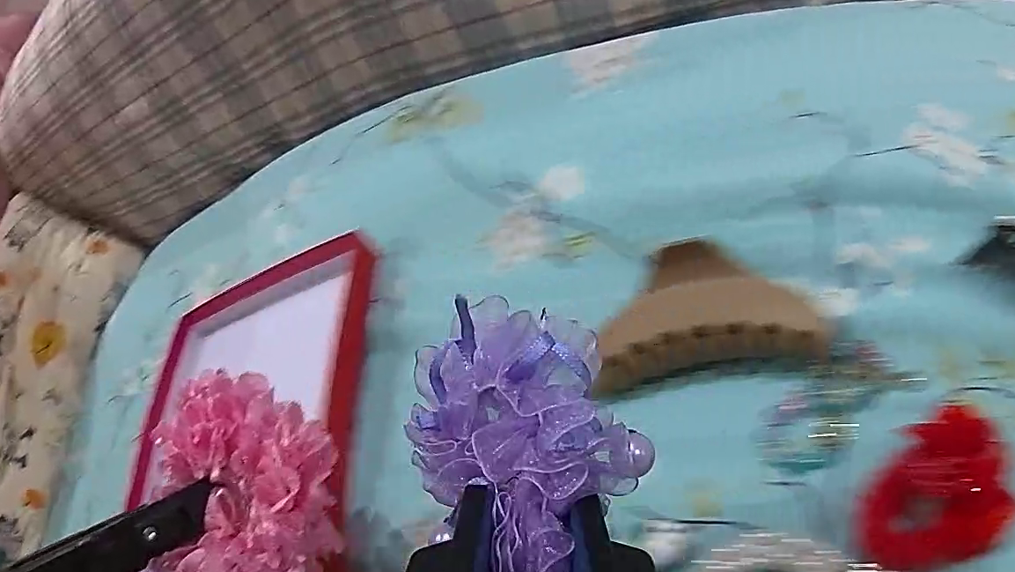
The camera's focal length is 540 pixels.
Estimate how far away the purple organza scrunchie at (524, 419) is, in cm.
12.8
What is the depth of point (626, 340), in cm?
23.7
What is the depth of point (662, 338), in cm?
22.7
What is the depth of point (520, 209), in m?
0.318
